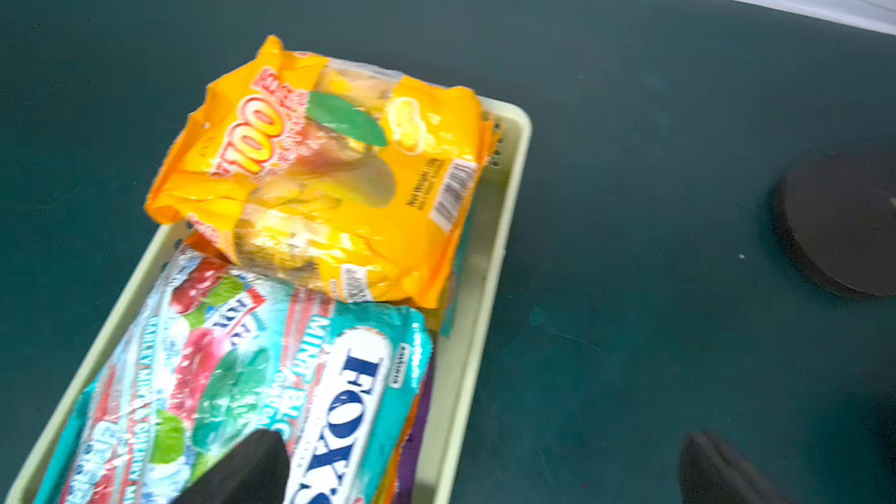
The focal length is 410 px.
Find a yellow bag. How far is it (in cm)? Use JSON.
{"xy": [326, 159], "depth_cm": 24.6}
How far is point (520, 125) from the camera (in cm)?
30.5
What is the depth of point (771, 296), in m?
0.349
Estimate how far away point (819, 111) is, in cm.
42.5
